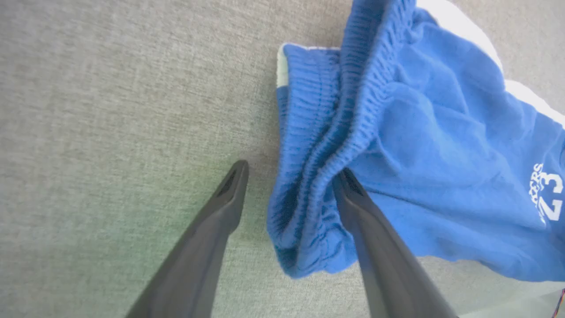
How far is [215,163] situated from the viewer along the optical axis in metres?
0.101

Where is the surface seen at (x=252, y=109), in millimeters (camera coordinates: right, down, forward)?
(-13, -20, 102)

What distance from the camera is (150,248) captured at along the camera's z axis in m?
0.098

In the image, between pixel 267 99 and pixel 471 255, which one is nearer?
pixel 267 99

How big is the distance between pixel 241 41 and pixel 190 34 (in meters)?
0.021

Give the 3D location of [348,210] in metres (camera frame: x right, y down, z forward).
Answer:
(0.028, 0.024, 0.088)

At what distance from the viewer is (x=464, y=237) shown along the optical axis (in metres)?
0.138

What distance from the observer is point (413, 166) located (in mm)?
107

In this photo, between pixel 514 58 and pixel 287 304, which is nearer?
pixel 287 304

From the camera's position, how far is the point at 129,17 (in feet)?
0.279

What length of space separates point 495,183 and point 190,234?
0.586 feet

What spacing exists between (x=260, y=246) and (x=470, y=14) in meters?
0.204

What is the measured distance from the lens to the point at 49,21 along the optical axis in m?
0.077

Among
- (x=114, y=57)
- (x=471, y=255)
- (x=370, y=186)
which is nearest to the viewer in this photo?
(x=114, y=57)

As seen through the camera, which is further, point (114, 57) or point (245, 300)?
point (245, 300)

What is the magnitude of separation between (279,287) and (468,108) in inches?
6.35

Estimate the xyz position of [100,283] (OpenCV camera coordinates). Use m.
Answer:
(-0.082, 0.061, 0.095)

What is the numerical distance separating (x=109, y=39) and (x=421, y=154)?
147mm

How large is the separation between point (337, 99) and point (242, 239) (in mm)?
84

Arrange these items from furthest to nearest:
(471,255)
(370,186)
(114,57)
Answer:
(471,255), (370,186), (114,57)

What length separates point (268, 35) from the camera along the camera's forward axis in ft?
0.332

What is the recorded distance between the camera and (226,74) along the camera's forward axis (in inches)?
3.85

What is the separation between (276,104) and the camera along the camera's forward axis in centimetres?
10.5
